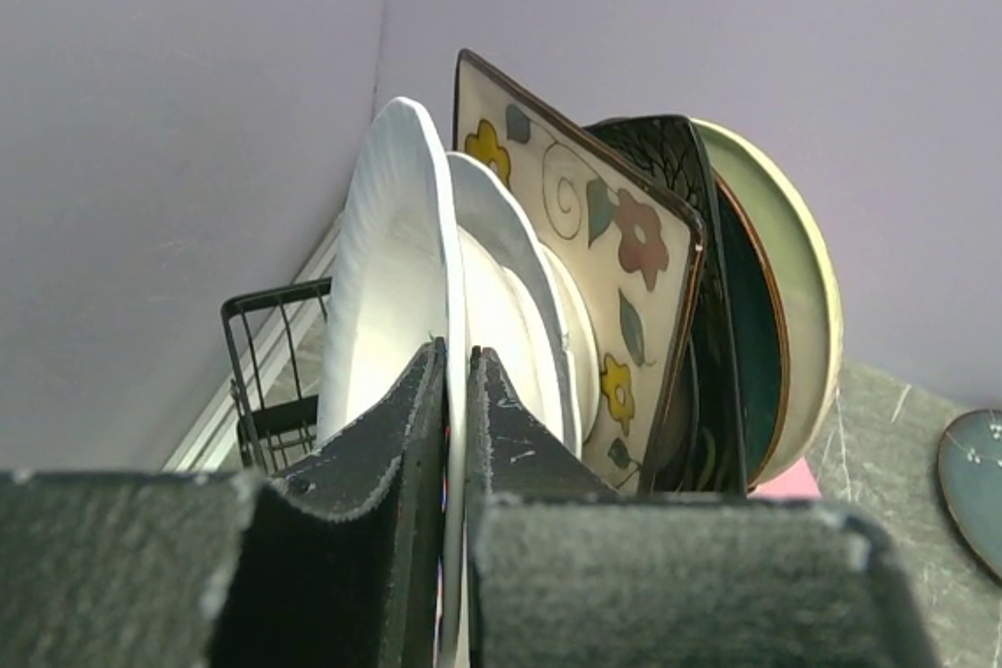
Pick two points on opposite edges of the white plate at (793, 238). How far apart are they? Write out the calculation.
Actual size: about 14.3 cm
Opposite edges: (755, 145), (811, 443)
Size in pixels = sqrt((811 - 755)^2 + (443 - 145)^2) = 303 px
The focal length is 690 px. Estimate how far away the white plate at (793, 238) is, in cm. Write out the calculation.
Depth = focal length * actual size / size in pixels = 690 * 14.3 / 303 = 32.6 cm
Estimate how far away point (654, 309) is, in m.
0.26
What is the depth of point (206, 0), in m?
0.40
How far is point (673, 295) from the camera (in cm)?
24.4
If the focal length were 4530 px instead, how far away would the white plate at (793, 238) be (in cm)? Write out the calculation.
Depth = focal length * actual size / size in pixels = 4530 * 14.3 / 303 = 213.8 cm
